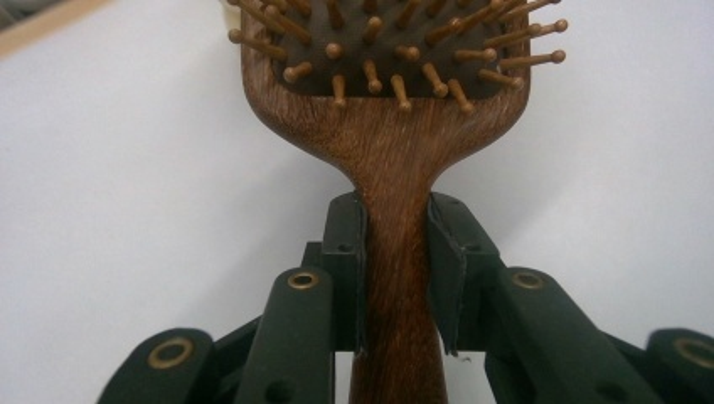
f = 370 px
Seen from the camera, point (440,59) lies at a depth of 89 mm.
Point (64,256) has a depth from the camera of 185 mm.
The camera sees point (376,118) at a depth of 90 mm.
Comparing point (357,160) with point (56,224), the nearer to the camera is point (357,160).
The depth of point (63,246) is 189 mm.
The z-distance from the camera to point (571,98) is 195 mm.
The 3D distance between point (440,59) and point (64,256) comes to 205 mm.
